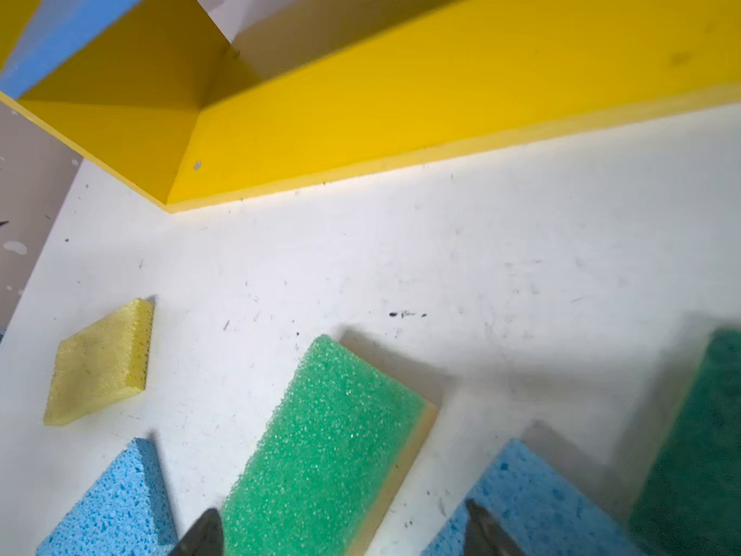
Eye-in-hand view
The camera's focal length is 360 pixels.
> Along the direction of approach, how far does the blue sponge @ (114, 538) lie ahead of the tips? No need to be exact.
9 cm
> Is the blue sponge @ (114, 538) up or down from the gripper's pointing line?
down
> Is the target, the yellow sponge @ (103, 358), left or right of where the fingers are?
left
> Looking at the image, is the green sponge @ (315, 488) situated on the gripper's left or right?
left
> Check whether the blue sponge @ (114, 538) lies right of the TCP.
no
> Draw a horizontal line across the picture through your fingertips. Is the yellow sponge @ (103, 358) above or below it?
above
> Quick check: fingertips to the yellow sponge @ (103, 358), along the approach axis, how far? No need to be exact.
20 cm
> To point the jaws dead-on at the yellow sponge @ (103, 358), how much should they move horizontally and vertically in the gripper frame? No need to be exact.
left: 20 cm, down: 8 cm
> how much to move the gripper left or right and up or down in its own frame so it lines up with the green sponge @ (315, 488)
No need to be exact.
left: 1 cm, down: 5 cm
